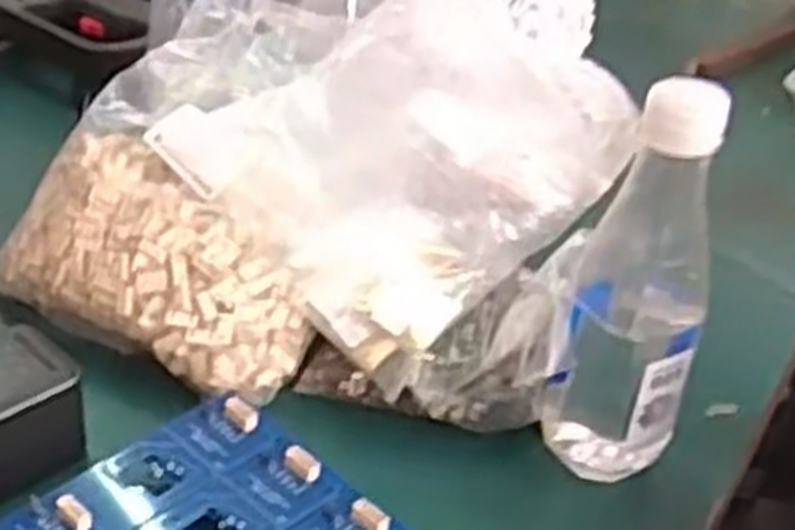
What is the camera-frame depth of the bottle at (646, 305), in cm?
53.4
